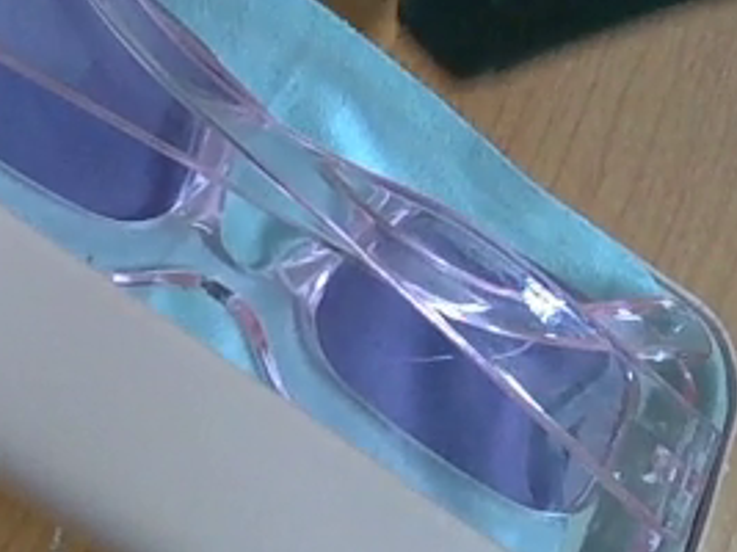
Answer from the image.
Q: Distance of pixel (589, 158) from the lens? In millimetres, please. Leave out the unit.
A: 206
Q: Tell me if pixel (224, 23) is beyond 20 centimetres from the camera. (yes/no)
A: no
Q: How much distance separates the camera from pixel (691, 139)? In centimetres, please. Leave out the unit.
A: 22.0
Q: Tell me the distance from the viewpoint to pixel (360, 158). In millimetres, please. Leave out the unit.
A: 160
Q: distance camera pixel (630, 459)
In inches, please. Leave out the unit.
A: 6.6
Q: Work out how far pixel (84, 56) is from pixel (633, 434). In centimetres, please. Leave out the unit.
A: 9.7
